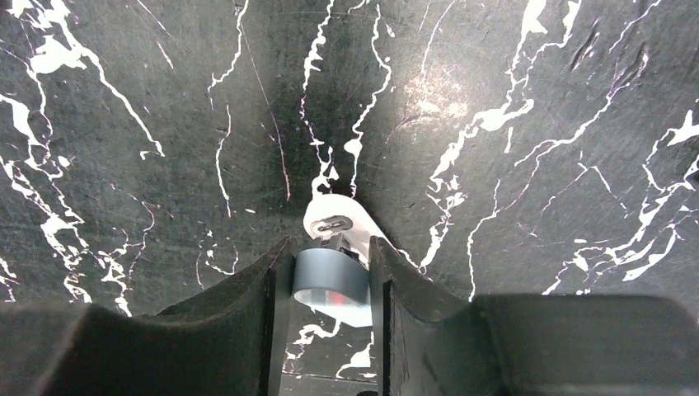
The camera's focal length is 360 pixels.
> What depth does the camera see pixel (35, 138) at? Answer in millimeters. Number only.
144
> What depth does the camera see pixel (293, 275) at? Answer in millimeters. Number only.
136
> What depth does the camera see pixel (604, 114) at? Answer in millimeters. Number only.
140
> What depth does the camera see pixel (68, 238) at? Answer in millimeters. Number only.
175
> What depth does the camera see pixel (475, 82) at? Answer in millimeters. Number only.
132
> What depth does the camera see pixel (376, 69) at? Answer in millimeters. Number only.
130
